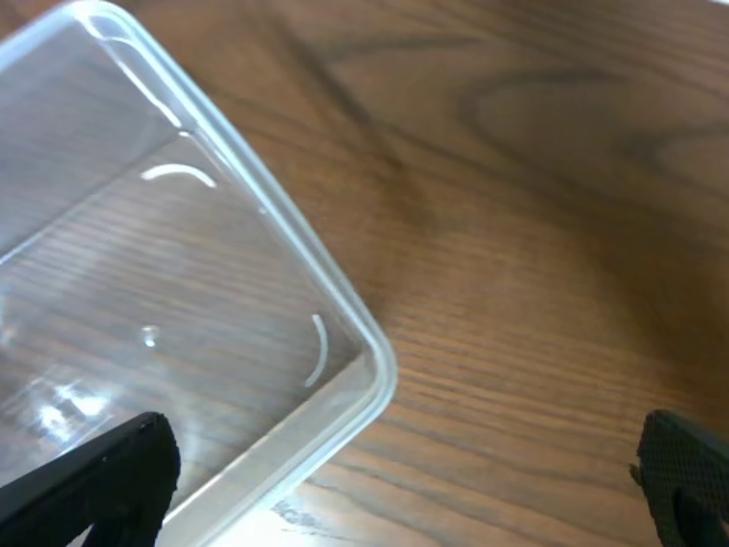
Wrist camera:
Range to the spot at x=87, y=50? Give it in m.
0.284 m.
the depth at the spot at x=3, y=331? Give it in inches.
10.7 in.
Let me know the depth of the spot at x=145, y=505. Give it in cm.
9.2 cm.
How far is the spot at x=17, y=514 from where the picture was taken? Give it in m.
0.065 m.
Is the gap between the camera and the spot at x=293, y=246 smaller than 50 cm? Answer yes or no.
Yes.
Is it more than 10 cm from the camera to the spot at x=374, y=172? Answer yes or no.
Yes.
